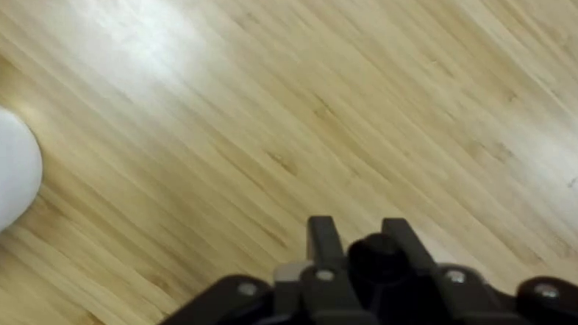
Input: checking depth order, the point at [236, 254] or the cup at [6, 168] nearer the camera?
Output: the cup at [6, 168]
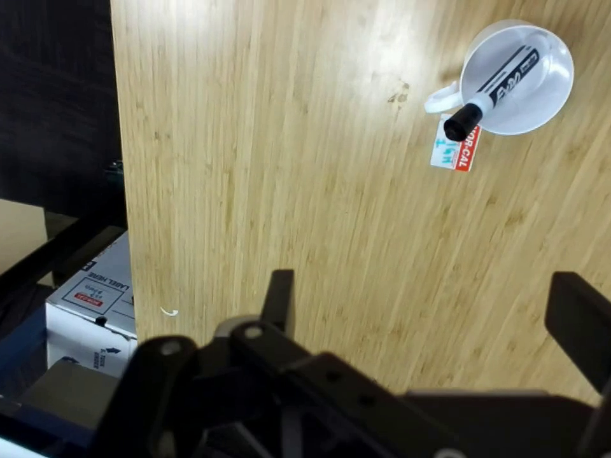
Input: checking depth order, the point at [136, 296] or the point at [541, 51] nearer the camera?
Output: the point at [541, 51]
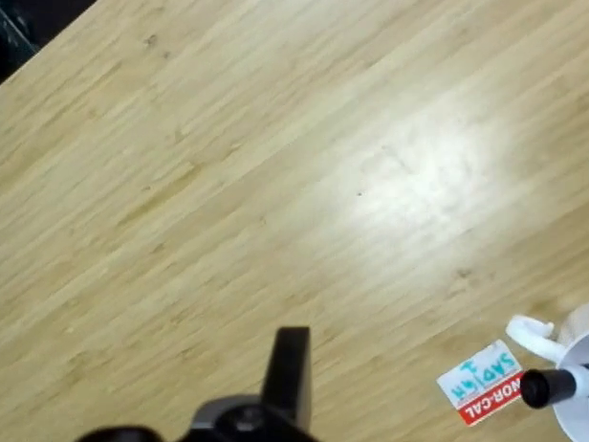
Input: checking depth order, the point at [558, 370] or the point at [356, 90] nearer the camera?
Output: the point at [558, 370]
